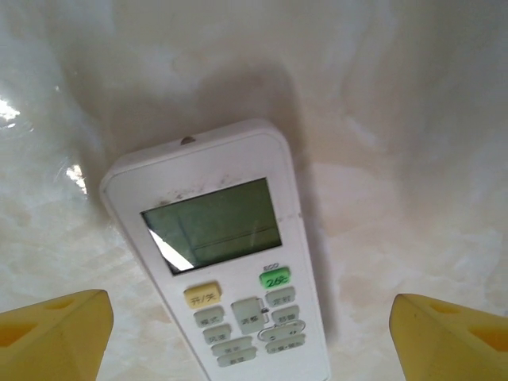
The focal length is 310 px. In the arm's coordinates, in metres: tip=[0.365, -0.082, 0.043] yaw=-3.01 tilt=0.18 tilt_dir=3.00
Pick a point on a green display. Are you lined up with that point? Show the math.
Green display: pixel (223, 225)
Going straight down, the gripper lands at: (244, 273)
Error right in the picture ≈ -0.005 m
Error up in the picture ≈ 0.020 m
Picture right, in the arm's axes = (cos(yaw), sin(yaw)) = (cos(-3.01), sin(-3.01)) = (-0.991, -0.131)
Picture up, in the arm's axes = (-sin(yaw), cos(yaw)) = (0.131, -0.991)
Move = error right × picture right + error up × picture up = -0.005 × (-0.991, -0.131) + 0.020 × (0.131, -0.991) = (0.008, -0.019) m
Target = tip + move = (0.365, -0.082) + (0.008, -0.019) = (0.373, -0.101) m
Distance to move = √(0.008² + (-0.019)²) = 0.021 m
Lined up (within 0.02 m)? 0.021 ≥ 0.02, so no
